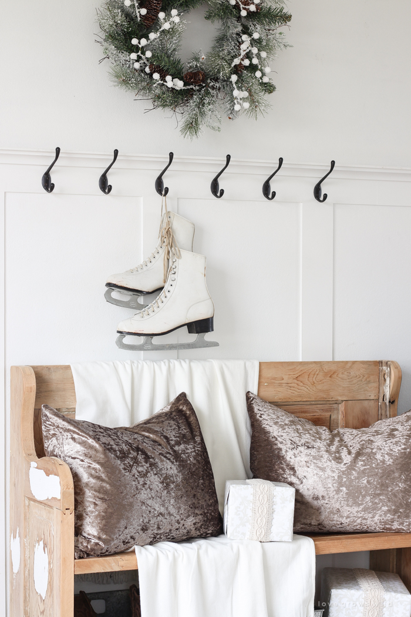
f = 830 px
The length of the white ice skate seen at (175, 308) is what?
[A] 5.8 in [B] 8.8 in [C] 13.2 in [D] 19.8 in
[C]

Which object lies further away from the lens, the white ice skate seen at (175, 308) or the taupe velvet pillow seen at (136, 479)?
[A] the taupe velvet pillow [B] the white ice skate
[B]

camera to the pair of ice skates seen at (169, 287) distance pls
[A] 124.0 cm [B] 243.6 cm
[B]

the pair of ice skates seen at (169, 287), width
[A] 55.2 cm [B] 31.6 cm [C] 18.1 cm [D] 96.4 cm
[B]

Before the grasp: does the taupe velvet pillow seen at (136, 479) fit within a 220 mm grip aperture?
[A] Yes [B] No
[B]

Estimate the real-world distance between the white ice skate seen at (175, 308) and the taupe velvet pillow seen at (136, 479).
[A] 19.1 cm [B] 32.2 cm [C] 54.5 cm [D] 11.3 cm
[C]

